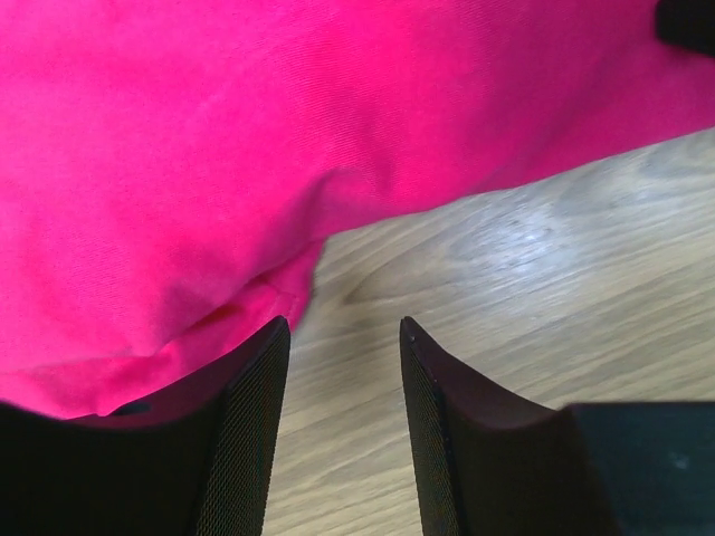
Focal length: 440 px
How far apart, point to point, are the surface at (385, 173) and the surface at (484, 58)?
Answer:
About 42 mm.
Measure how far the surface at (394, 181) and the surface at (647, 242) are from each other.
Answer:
About 112 mm.
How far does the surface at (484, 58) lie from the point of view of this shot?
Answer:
About 123 mm.
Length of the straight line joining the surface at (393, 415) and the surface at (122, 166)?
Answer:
About 142 mm.
